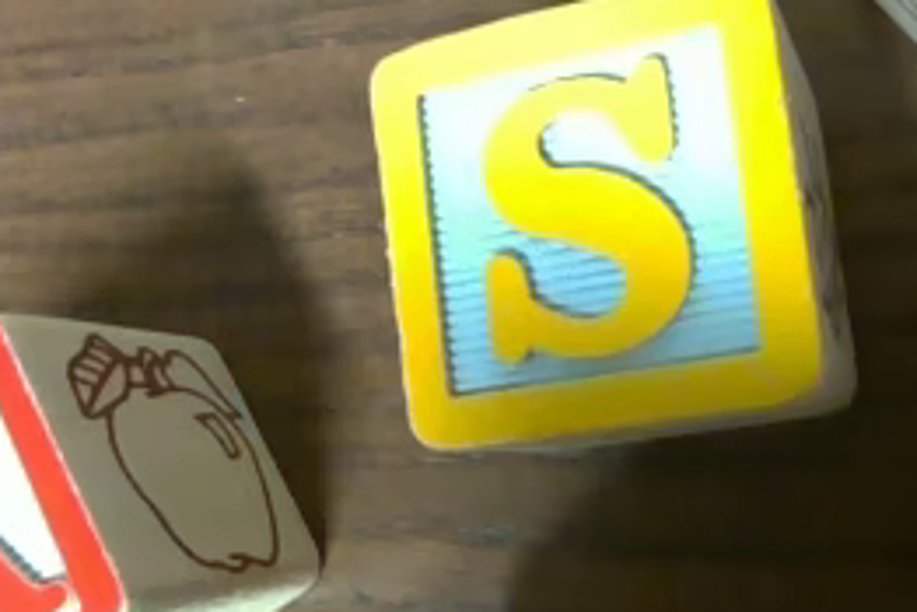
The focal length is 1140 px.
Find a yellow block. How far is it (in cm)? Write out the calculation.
Pixel: (600, 134)
Opposite edges: (572, 4), (639, 436)
Span in pixels = √((639 - 572)² + (436 - 4)²) = 437 px
Actual span ≈ 3.0 cm
Distance from the camera = focal length × actual span / span in pixels = 1140 × 3.0 / 437 = 7.8 cm
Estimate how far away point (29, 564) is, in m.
0.090
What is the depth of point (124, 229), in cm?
12.5
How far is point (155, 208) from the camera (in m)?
0.124
